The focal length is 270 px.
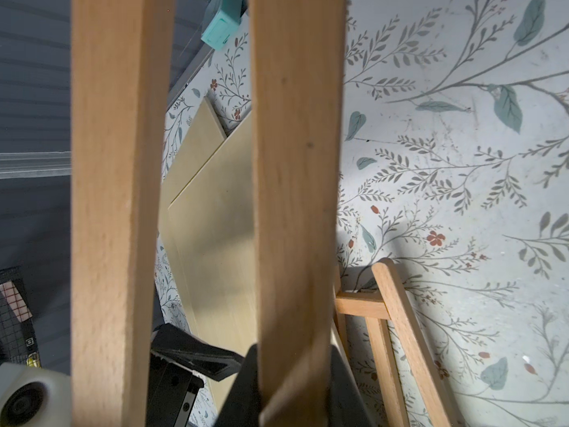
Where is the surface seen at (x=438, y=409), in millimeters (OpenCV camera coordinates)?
(142, 168, 248)

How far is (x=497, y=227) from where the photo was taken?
0.21 m

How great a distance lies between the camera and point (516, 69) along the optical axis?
0.618 ft

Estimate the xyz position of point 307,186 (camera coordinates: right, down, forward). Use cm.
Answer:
(0.5, -0.6, 6.0)

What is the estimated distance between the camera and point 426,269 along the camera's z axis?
259 mm

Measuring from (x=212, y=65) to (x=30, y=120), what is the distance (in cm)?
38.7

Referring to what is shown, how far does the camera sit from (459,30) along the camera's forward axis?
0.21 m

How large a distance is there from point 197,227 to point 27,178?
0.54m

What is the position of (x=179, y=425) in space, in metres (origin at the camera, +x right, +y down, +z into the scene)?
(-0.081, 0.152, 0.219)

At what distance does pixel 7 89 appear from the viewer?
0.44 meters

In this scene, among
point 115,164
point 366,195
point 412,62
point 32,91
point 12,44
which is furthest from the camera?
point 32,91

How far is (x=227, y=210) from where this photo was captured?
414 millimetres

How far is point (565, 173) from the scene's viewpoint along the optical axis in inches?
7.13

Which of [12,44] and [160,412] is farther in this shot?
[12,44]

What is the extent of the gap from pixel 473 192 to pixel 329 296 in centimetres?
21.7

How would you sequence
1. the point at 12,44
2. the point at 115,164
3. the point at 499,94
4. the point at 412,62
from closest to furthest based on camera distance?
the point at 115,164 < the point at 499,94 < the point at 412,62 < the point at 12,44

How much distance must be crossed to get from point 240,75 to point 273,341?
39.7 cm

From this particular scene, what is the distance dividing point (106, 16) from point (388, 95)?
24.8 centimetres

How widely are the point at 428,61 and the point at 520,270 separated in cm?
17.7

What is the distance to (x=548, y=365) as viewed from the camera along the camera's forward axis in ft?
0.68

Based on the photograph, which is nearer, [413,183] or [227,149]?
[413,183]

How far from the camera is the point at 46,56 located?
0.40 meters
